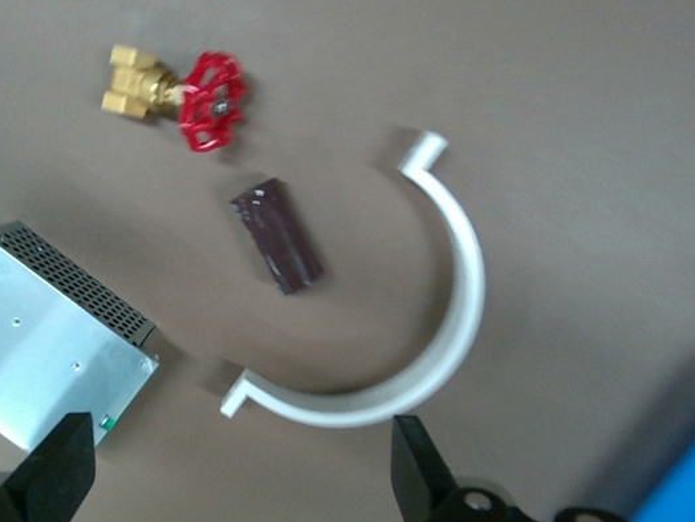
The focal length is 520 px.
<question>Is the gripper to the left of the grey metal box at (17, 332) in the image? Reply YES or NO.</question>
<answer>NO</answer>
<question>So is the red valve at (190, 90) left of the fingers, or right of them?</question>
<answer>left</answer>
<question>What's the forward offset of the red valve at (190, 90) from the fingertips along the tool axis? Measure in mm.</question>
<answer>93 millimeters</answer>
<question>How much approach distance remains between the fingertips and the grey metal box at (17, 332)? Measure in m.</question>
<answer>0.125 meters</answer>
